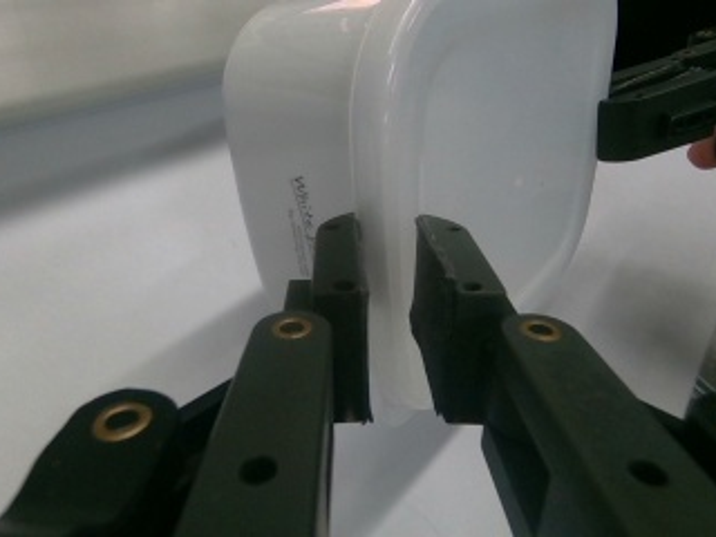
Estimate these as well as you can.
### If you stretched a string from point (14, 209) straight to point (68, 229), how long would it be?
2.1 centimeters.

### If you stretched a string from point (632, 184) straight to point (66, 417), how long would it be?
40.0 centimeters.

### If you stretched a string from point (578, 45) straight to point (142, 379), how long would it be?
18.7 centimeters.

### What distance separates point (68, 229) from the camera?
19.1 centimeters.

